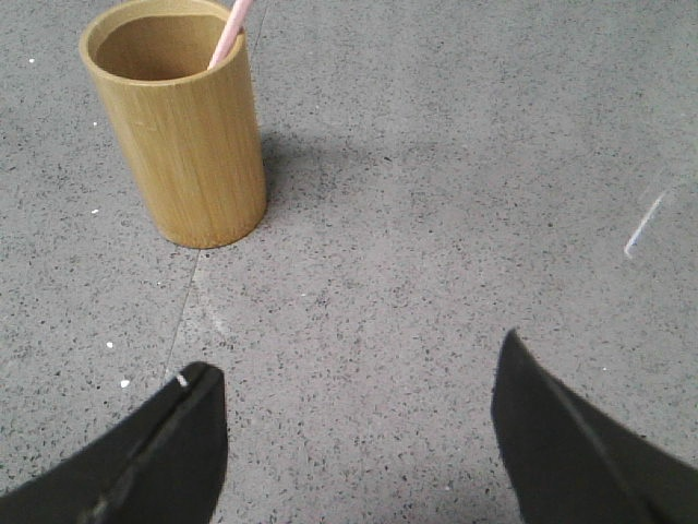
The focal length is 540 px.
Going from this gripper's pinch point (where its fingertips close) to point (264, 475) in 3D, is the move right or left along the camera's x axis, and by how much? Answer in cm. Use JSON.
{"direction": "left", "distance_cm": 4.4}

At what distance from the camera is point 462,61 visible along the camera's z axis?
482 mm

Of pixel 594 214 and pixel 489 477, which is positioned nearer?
pixel 489 477

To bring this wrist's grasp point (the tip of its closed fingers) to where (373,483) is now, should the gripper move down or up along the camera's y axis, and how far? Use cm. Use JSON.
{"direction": "down", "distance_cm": 8.7}

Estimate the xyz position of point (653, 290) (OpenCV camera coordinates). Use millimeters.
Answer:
(195, 26, 343)

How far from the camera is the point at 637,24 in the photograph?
1.701 ft

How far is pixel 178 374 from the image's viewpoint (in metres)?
0.106

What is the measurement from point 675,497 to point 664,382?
285 millimetres

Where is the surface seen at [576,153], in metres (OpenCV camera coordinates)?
(0.177, -0.074, 0.415)

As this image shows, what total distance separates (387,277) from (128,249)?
0.567 feet

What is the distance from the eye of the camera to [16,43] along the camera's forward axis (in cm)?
49.3

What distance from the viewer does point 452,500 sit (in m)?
0.270

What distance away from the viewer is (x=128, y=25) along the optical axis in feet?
0.966

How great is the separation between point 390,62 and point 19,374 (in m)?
0.371

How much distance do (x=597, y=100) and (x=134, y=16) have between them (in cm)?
36.0

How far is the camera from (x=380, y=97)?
453 mm

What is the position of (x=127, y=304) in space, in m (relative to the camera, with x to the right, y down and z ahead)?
(-0.135, 0.034, 0.334)

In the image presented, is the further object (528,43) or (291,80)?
(528,43)

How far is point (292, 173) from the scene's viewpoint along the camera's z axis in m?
0.401

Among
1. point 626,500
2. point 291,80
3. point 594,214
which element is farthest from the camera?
point 291,80

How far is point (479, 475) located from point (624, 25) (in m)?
0.453

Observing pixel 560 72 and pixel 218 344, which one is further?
pixel 560 72

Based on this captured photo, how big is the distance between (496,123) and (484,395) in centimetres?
23.0

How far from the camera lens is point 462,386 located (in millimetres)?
305

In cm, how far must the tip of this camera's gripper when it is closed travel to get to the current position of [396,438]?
18.6

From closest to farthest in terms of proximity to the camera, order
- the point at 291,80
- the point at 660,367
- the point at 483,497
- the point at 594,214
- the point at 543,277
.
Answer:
the point at 483,497
the point at 660,367
the point at 543,277
the point at 594,214
the point at 291,80

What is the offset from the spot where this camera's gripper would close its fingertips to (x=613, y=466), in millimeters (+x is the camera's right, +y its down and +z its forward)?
(32, -3, -45)
